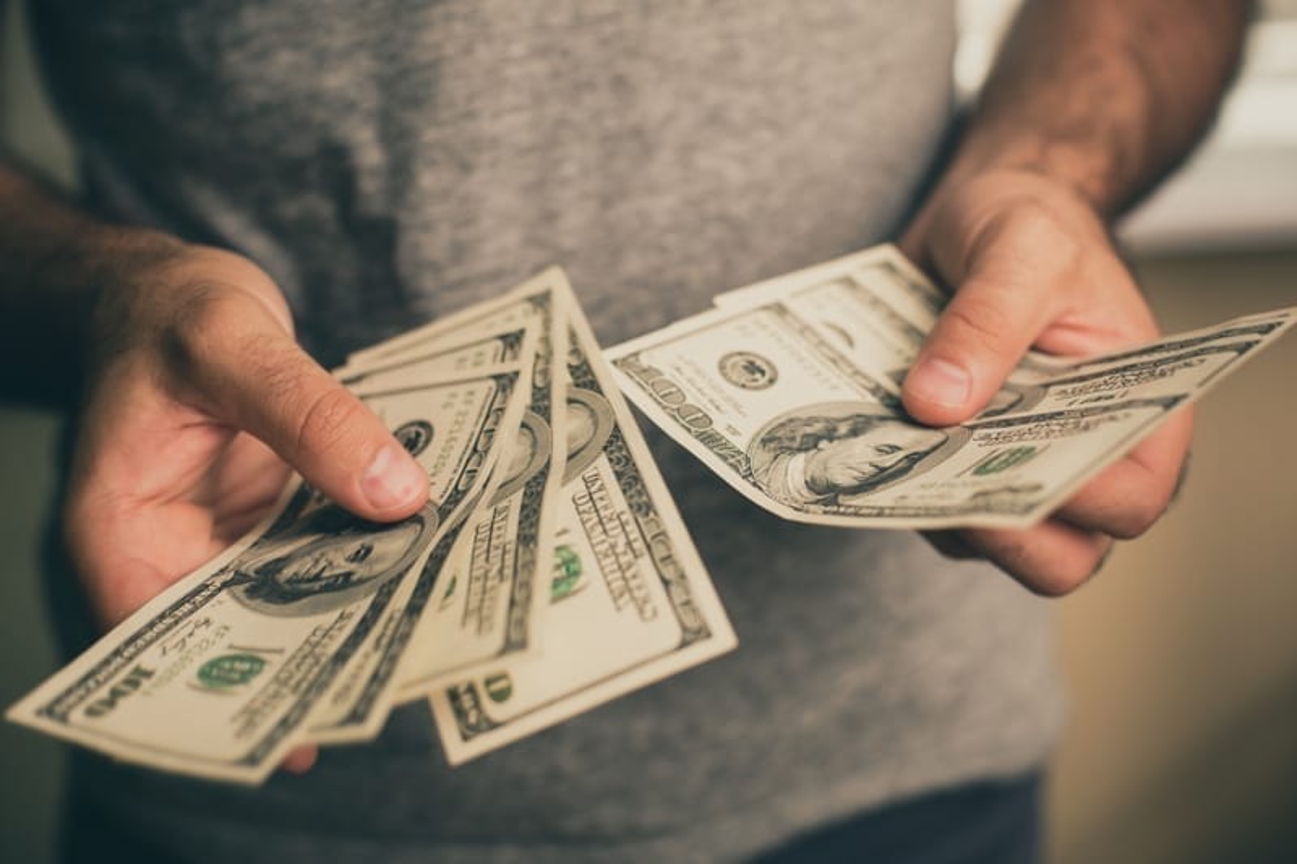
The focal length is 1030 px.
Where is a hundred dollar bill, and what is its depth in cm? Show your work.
Pixel: (266, 615)
Edge pixels: (101, 751), (514, 386)
Size in pixels = √((514 - 101)² + (751 - 386)²) = 551 px
Actual size ≈ 13.5 cm
Depth = focal length · actual size / size in pixels = 1030 · 13.5 / 551 = 25.2 cm
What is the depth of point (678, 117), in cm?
30.7
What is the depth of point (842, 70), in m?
0.320
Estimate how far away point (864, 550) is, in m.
0.329
